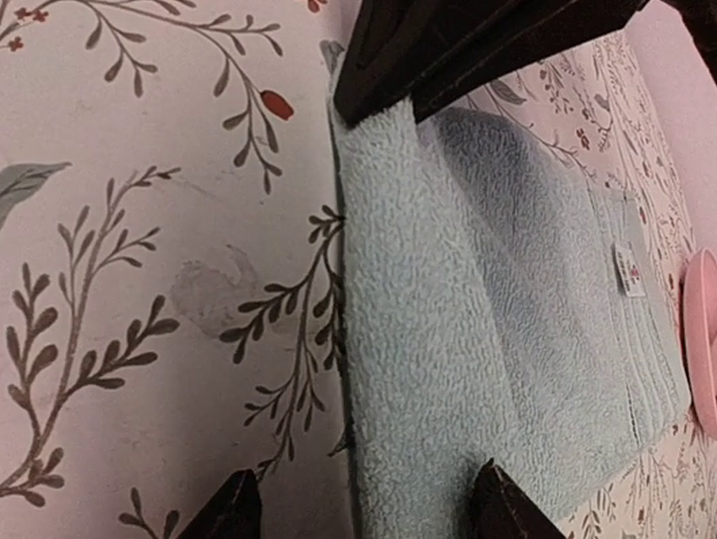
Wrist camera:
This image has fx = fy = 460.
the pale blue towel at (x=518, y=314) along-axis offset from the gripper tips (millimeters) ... 85
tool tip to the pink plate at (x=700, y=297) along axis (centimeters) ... 21
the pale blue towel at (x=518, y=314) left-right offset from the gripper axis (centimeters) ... 6 right
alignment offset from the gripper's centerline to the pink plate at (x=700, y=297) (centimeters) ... 29 right, then 8 down
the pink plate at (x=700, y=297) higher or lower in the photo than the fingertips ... higher
